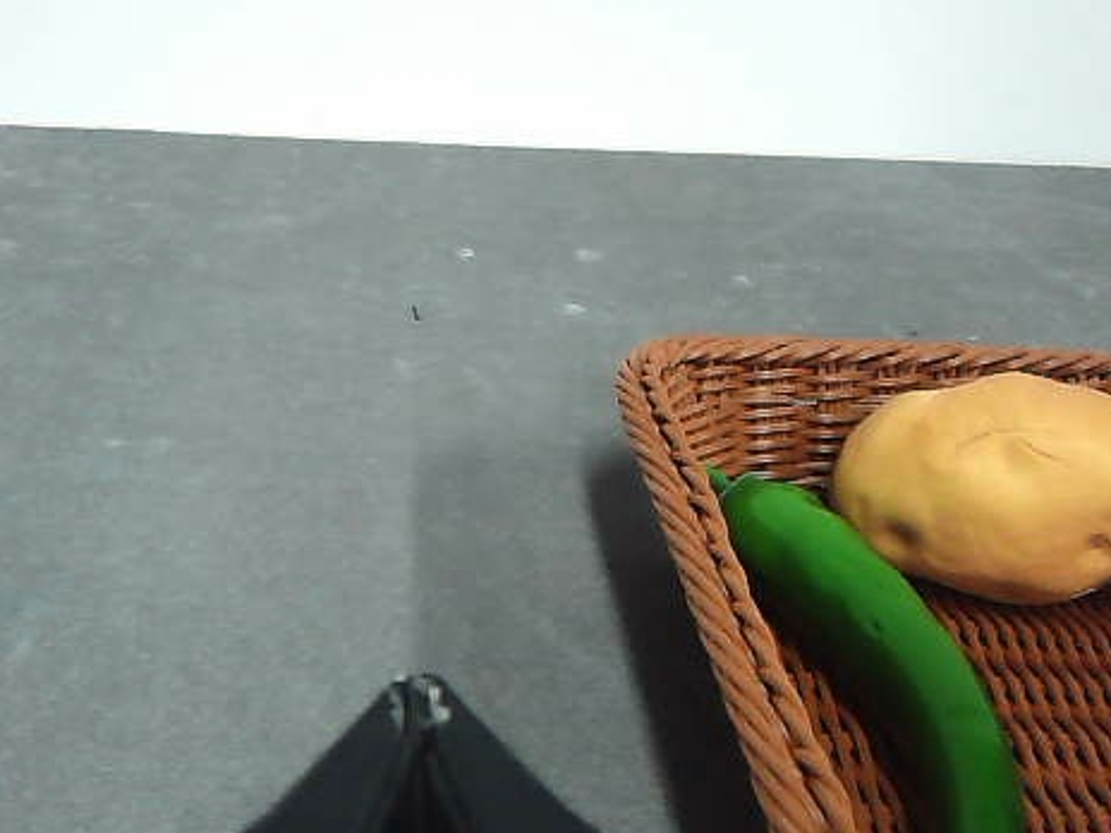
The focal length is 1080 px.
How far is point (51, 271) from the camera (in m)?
0.535
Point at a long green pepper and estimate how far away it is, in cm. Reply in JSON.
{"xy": [848, 606], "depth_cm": 28.3}
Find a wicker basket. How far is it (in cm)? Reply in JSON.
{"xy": [1073, 671], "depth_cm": 30.2}
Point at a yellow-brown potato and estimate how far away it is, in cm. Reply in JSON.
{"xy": [1009, 487], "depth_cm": 29.5}
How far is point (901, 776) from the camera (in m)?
0.272
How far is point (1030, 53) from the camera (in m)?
0.747
